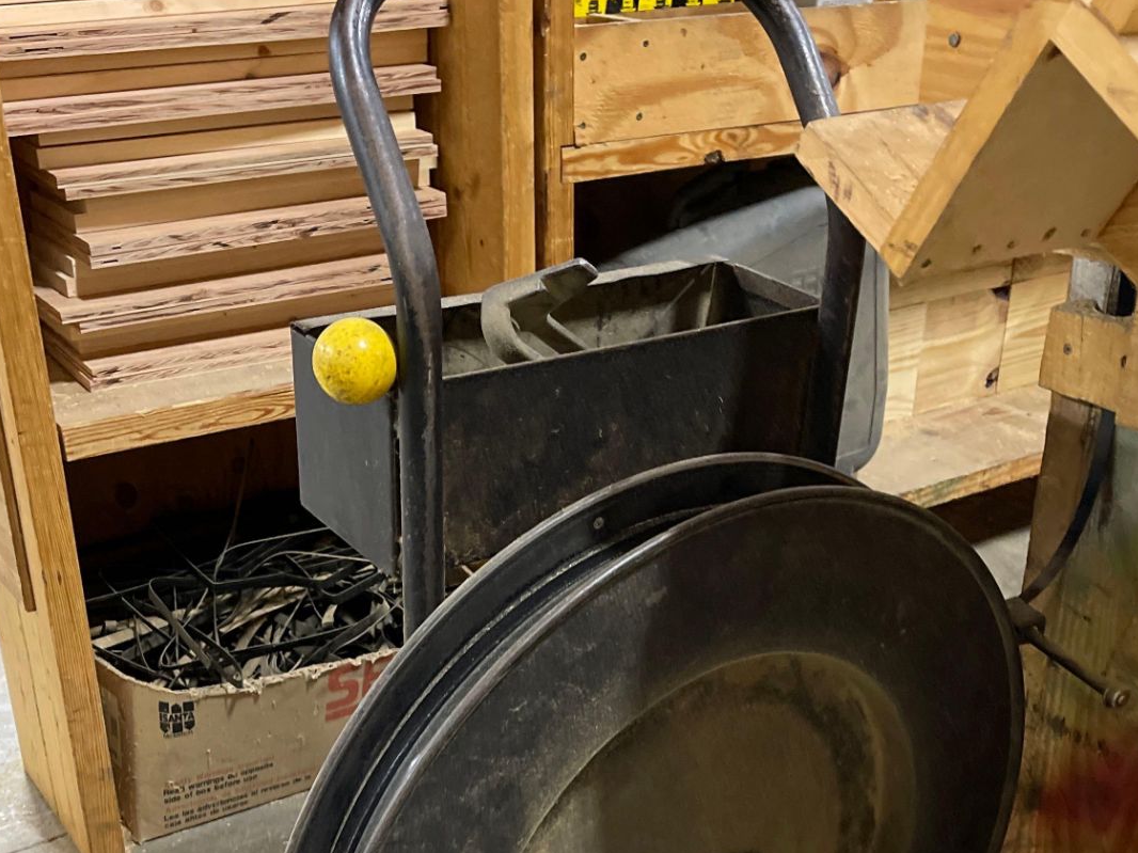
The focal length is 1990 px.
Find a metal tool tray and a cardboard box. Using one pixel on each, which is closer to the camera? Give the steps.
Metal tool tray: at (568, 407), depth ~ 130.9 cm
Cardboard box: at (223, 741), depth ~ 206.0 cm
Compare the depths: 130.9 < 206.0
Closer: metal tool tray
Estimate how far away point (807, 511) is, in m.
1.25
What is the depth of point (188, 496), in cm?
243.3
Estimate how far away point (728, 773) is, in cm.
136.5
